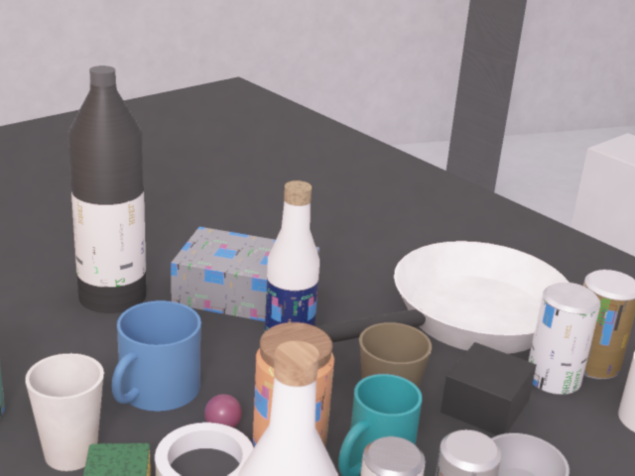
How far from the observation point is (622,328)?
1107mm

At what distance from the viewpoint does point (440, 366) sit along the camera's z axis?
1.148 metres

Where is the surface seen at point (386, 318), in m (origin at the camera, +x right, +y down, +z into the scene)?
(0.084, 0.098, 1.134)

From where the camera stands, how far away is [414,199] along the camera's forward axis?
1.567 m

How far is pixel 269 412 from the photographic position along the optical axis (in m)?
0.941

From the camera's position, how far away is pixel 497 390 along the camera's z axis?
1024mm

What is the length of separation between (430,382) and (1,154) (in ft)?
2.970

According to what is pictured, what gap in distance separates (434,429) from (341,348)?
179mm

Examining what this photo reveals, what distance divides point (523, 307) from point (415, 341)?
0.271 meters

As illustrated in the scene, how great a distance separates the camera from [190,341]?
1.018m

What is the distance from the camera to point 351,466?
3.151 feet

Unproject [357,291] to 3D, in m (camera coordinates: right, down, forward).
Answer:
(0.056, 0.074, 1.293)

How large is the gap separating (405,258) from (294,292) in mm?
273

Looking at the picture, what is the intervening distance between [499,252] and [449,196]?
0.265m

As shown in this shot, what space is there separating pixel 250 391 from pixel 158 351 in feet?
0.440

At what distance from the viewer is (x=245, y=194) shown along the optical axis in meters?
1.541

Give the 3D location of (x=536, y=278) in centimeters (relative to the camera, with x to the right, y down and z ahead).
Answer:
(30.7, 5.6, 130.7)

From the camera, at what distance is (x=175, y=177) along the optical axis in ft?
5.200
